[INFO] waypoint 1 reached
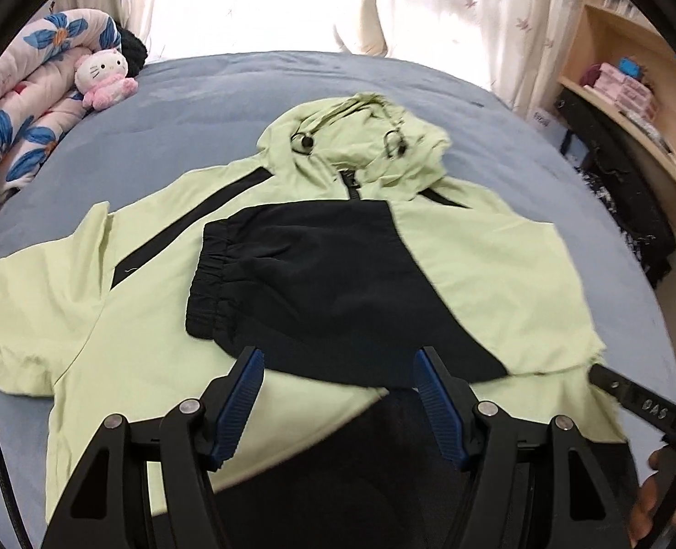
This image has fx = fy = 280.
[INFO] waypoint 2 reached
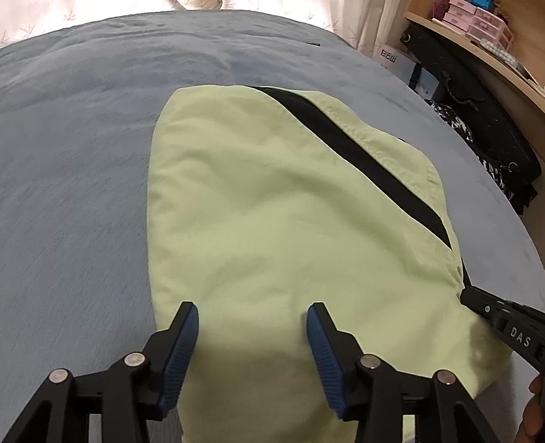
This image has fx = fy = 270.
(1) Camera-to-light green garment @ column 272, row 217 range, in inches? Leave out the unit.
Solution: 6.4
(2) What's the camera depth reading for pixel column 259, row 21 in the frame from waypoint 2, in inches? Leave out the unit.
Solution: 27.8
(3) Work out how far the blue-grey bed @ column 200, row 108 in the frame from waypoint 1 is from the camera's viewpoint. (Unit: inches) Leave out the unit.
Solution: 16.6
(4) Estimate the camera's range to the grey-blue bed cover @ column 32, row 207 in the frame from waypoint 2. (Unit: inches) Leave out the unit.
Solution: 6.6
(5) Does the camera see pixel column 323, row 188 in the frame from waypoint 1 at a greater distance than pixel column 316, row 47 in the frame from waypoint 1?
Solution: No.
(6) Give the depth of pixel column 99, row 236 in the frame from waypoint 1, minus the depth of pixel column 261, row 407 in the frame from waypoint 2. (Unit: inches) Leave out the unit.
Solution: 4.4
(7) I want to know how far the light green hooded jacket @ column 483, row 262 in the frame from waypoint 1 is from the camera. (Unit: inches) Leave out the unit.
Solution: 10.5
